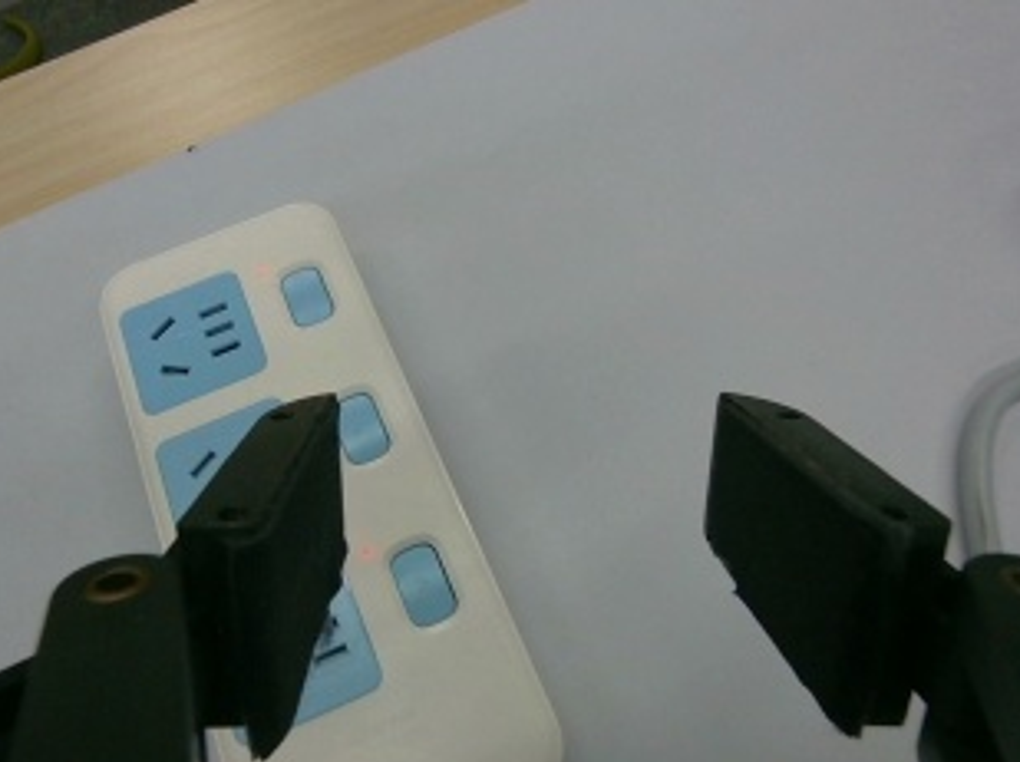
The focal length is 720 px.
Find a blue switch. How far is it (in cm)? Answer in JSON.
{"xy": [417, 569], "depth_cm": 16.8}
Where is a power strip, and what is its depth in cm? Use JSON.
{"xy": [242, 324], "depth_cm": 19.6}
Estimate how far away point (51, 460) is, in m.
0.21
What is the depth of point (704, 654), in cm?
18.6
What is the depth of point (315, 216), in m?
0.21
